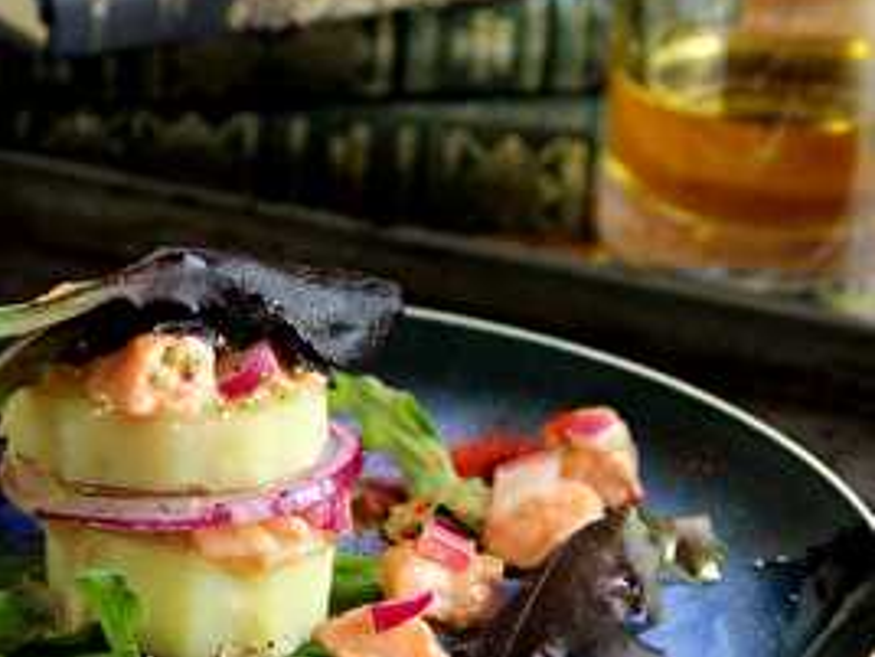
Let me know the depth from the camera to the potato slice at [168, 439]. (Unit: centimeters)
74.7

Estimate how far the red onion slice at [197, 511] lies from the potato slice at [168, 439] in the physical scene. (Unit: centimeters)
1.4

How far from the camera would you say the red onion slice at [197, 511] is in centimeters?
75.1

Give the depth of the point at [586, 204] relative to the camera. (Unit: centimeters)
112.4

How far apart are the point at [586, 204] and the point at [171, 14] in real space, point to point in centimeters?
13.0

